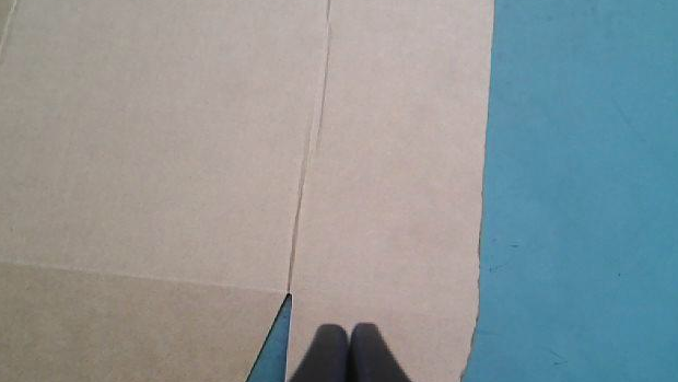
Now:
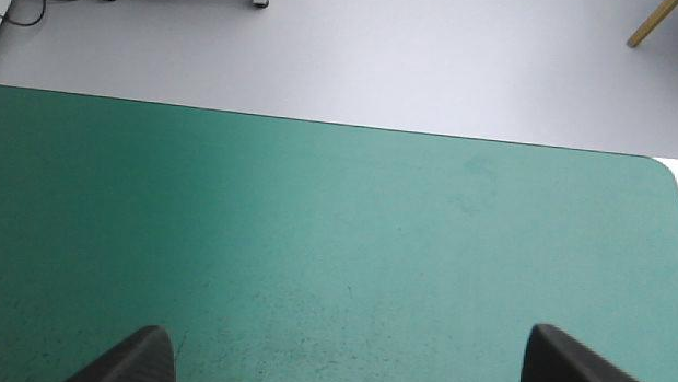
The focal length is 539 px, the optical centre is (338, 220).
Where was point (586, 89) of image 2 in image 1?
out of view
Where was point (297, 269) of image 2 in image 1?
out of view
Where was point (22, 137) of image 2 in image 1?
out of view
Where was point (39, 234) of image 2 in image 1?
out of view
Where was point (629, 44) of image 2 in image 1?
out of view
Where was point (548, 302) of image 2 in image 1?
out of view
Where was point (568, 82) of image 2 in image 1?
out of view
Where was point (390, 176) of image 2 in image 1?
out of view
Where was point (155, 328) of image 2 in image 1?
on the gripper
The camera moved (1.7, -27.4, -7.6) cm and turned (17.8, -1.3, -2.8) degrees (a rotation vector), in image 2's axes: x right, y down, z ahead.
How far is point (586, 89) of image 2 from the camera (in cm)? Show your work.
Match in image 1: out of view, so can't triangulate
Depth ≈ 147.0 cm
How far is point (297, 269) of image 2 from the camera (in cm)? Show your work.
Match in image 1: out of view, so can't triangulate
Depth ≈ 55.1 cm
